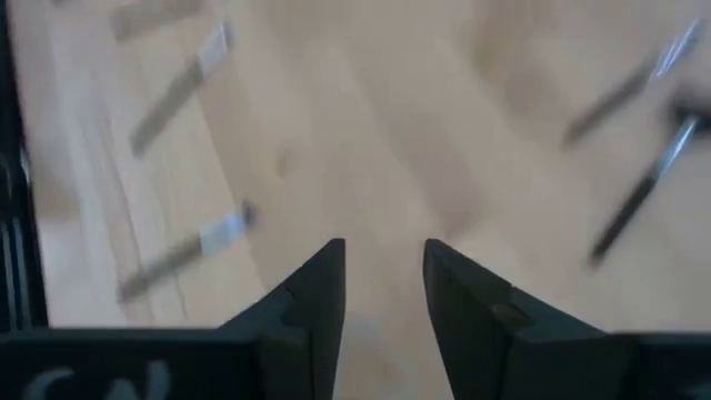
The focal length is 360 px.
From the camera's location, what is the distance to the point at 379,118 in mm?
313

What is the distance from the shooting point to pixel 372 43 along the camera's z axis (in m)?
0.340

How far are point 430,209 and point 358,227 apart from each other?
0.190ft

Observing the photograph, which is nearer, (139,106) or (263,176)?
(263,176)

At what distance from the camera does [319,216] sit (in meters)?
0.294

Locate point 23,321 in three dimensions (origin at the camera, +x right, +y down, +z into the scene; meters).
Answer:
(-0.283, 0.104, 0.308)

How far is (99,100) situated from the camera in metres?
0.377

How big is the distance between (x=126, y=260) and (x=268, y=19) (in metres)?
0.270

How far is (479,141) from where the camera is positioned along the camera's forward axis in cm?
29.2

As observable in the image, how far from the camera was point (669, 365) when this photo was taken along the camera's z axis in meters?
0.035

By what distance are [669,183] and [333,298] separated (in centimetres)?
29.5

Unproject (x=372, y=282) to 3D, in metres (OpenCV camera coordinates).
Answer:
(0.014, 0.061, 0.270)

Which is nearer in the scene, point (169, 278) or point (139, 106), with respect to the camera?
point (169, 278)

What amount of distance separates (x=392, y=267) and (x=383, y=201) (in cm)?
5.2

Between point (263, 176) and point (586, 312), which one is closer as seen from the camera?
point (586, 312)

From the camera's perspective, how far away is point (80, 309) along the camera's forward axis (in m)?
0.304

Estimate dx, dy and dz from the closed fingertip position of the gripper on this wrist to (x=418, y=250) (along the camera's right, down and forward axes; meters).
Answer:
(0.038, 0.019, 0.163)

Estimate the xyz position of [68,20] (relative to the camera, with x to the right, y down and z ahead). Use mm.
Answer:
(-340, -215, 427)

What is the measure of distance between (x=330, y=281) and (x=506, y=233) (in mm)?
222

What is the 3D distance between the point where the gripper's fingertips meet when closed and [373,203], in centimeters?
18.1

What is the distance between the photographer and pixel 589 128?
11.02 inches

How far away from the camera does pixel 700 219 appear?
0.809 feet

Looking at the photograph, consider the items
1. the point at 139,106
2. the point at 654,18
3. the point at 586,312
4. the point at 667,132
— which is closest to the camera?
the point at 586,312

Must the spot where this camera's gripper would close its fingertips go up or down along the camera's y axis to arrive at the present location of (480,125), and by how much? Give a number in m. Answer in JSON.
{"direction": "up", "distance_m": 0.081}

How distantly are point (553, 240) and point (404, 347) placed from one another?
0.131 metres

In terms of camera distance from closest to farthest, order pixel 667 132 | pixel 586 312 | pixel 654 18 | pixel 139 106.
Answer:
1. pixel 586 312
2. pixel 667 132
3. pixel 654 18
4. pixel 139 106

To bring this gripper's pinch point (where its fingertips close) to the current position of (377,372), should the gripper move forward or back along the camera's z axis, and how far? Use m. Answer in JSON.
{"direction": "forward", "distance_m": 0.138}
